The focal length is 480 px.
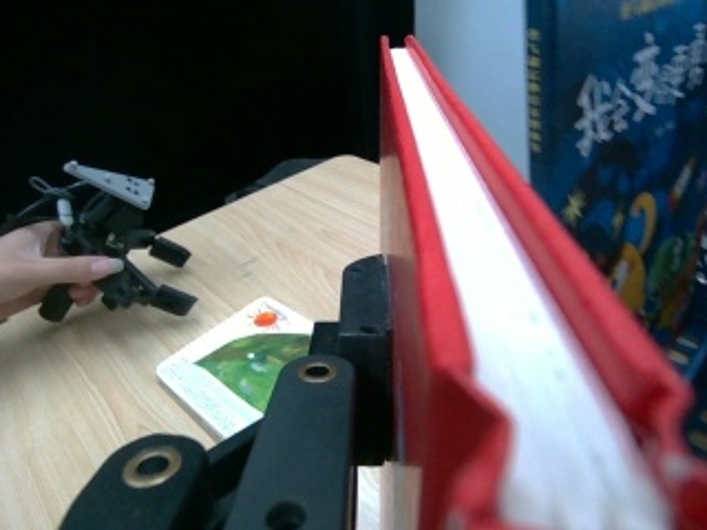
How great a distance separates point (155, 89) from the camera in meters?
1.423

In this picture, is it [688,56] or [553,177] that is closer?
[553,177]

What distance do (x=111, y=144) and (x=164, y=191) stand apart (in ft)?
0.792

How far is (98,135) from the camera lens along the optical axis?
1361 mm

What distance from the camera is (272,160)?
6.144ft

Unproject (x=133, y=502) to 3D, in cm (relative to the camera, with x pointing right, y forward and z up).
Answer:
(-2.6, 5.7, -2.8)

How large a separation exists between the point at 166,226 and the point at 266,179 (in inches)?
18.03

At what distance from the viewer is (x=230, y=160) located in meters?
1.736

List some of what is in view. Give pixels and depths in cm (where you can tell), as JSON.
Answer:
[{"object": "red book", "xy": [456, 221]}, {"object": "blue book", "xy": [652, 133], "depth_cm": 25.5}]

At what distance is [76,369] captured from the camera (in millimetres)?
446

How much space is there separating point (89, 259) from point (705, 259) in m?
0.512

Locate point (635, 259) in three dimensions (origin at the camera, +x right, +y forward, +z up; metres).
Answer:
(0.172, 0.285, 0.003)

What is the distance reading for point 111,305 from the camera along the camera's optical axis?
0.458m

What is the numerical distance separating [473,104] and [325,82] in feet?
1.825

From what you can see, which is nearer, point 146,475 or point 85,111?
point 146,475

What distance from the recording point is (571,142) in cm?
20.6

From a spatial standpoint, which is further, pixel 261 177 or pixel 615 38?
pixel 261 177

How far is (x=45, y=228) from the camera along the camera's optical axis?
44.0 cm
